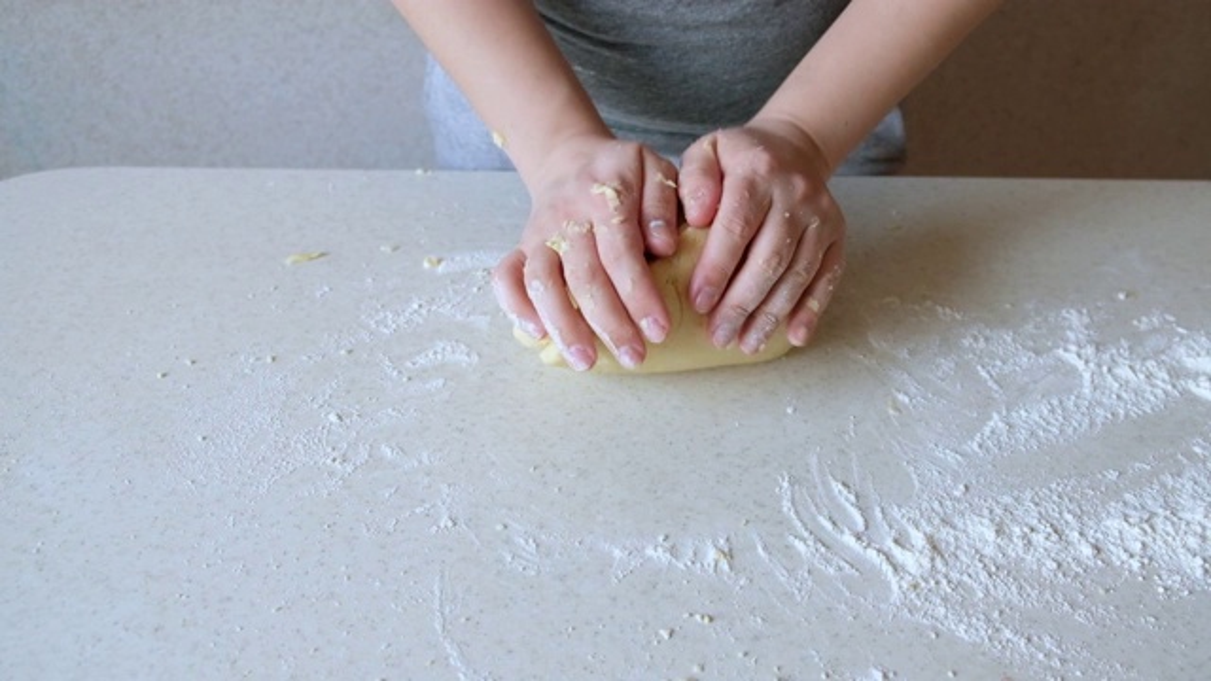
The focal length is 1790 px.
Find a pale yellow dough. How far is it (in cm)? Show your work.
Position in the image: (682, 326)
Endpoints: (523, 343), (784, 326)
Apparent size = √((784 − 523)² + (343 − 326)²) = 262 px
Actual size ≈ 17.0 cm
Distance from the camera = focal length × actual size ÷ apparent size = 1790 × 17.0 ÷ 262 = 116.1 cm
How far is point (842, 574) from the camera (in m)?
1.024
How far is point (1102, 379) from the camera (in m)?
1.162
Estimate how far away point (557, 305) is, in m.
1.134
